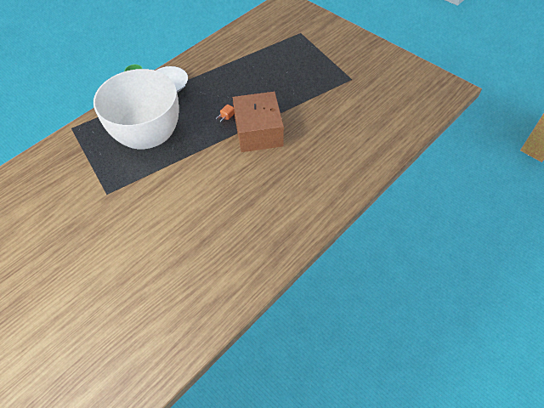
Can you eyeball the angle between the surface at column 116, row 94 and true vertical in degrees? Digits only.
9

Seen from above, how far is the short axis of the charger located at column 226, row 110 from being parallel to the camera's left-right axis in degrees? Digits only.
37

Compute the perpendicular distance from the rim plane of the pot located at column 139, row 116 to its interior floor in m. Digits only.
0.092

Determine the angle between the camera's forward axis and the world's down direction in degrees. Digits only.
35

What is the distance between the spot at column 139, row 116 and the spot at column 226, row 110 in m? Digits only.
0.204

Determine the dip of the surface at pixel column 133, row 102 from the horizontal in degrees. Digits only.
67

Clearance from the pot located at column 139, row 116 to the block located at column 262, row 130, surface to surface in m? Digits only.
0.119

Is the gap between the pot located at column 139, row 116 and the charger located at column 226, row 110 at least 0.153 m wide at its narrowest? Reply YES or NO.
NO

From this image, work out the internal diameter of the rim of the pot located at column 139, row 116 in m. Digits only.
0.168

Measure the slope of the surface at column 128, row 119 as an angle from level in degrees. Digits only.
1

